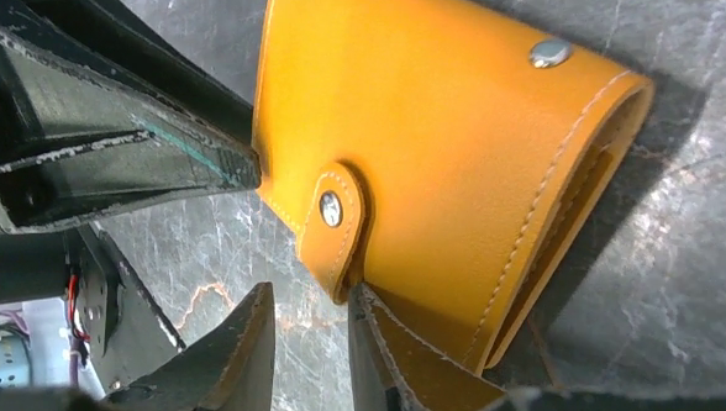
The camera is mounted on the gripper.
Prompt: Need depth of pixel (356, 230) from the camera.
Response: 0.133 metres

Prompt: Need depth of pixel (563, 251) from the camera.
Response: 0.106 metres

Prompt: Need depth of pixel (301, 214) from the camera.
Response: 0.155 metres

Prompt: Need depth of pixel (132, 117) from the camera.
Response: 0.152 metres

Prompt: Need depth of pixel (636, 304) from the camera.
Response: 0.102 metres

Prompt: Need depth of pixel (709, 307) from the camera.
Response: 0.094 metres

